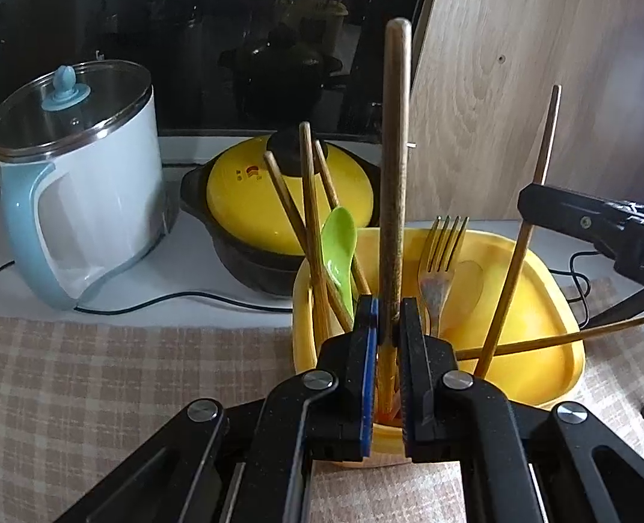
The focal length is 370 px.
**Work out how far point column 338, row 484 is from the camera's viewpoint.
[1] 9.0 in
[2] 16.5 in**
[1] 9.0 in

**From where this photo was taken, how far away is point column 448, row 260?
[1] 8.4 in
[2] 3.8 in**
[1] 8.4 in

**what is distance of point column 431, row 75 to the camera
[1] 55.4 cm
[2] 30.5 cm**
[2] 30.5 cm

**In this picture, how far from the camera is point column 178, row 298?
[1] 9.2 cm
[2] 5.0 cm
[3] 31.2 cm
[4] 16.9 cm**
[3] 31.2 cm

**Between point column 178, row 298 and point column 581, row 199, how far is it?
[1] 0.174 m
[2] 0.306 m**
[2] 0.306 m

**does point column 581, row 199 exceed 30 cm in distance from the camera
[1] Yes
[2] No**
[2] No

